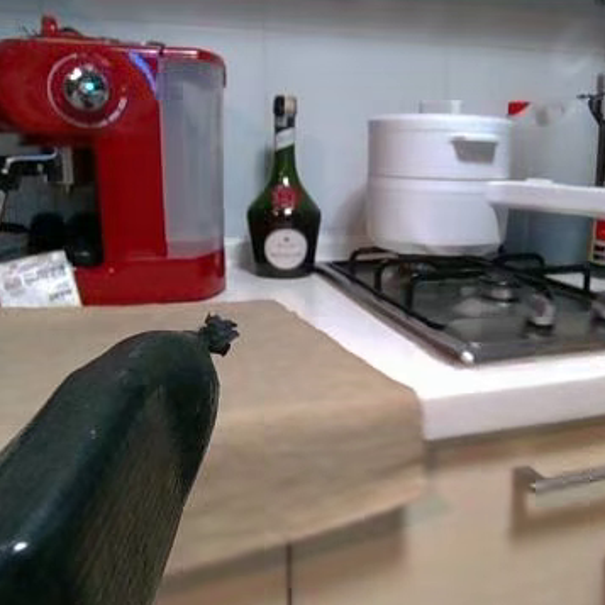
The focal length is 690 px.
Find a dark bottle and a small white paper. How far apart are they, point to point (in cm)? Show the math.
Dark bottle: at (283, 214), depth ≈ 89.1 cm
Small white paper: at (39, 280), depth ≈ 69.9 cm
Gap across the image ≈ 23.9 cm
Depth gap = 89.1 - 69.9 = 19.2 cm
Distance = √(gap across the image² + depth gap²) = √(23.9² + 19.2²) = 30.7 cm
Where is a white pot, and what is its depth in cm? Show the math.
Location: (443, 188)
Opposite edges: (499, 117), (499, 244)
Size in the image = 244 - 117 = 127 px
True size ≈ 15.5 cm
Distance = focal length × true size / size in the image = 690 × 15.5 / 127 = 84.2 cm
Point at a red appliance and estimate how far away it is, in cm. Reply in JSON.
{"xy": [129, 112], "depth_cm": 70.0}
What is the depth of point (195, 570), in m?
0.48
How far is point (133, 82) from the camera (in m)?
0.69
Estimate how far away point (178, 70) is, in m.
0.71
